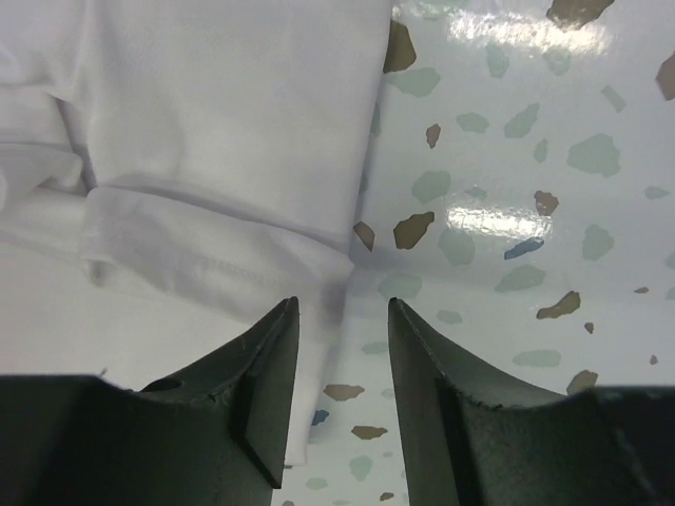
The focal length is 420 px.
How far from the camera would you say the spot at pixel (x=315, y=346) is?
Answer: about 18.4 cm
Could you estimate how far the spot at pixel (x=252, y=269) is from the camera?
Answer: about 16.2 cm
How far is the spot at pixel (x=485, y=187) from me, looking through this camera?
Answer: about 16.0 cm
